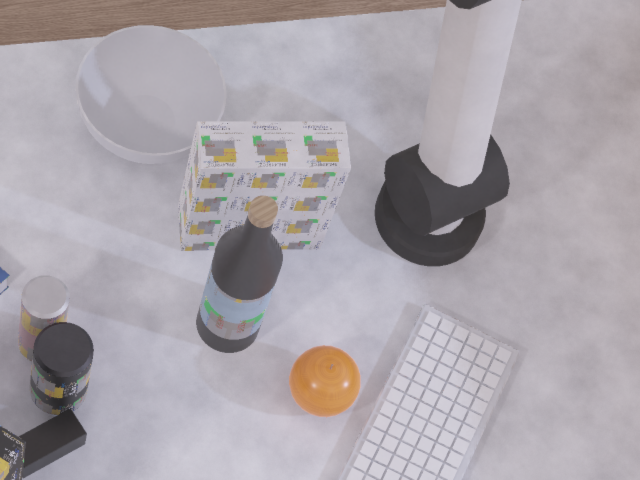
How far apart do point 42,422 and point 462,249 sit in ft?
1.814

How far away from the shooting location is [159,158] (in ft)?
7.668

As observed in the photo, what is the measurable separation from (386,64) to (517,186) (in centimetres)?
23.5

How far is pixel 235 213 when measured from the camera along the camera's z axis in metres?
2.288

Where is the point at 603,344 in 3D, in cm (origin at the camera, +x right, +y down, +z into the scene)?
(34.9, 12.9, 240.6)

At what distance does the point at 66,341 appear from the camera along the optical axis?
2155 mm

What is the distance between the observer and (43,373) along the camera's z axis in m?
2.148

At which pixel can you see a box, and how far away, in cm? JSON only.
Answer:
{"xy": [52, 441], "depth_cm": 219.1}

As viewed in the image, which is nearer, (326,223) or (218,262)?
(218,262)

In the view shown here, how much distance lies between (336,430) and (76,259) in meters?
0.372

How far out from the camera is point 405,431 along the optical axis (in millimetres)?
2294

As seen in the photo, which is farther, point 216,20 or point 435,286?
point 216,20

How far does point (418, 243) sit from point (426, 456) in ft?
0.883

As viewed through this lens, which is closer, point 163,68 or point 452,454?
point 452,454

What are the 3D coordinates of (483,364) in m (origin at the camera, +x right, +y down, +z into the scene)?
(0.196, 0.149, 2.347)

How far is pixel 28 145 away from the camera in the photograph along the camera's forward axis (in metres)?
2.394

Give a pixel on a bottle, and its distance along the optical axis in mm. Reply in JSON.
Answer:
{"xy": [241, 280], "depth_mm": 2147}

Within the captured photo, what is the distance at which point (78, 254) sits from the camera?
234.0 centimetres

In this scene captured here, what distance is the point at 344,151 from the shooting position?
7.288ft
